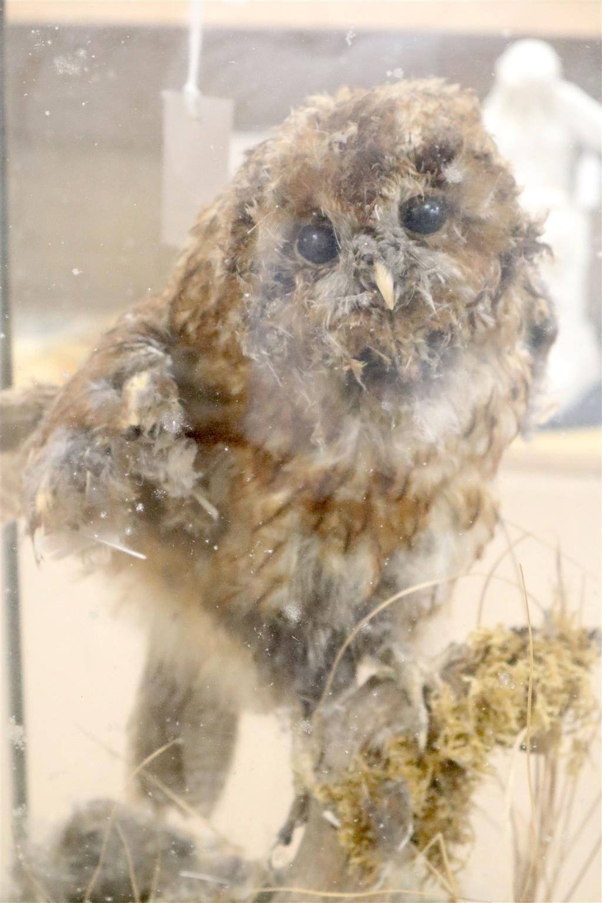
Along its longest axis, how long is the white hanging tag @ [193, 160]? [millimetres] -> 73
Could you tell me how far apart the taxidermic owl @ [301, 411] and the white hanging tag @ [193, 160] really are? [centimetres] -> 13.2
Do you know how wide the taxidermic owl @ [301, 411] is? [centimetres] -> 20.5
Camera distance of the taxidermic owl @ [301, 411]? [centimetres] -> 44.6
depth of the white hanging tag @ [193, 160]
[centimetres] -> 43.8
